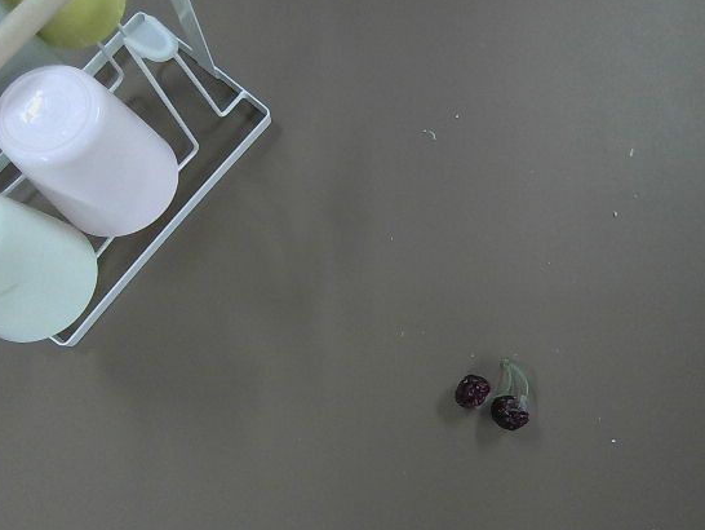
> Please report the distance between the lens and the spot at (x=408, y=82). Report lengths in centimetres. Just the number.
48.6
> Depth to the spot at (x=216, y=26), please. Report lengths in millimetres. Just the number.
488
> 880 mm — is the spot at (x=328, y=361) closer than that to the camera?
Yes.
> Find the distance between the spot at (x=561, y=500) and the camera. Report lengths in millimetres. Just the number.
431
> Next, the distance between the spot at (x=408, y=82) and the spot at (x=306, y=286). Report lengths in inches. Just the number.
7.3
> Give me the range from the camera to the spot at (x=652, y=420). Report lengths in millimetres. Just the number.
445
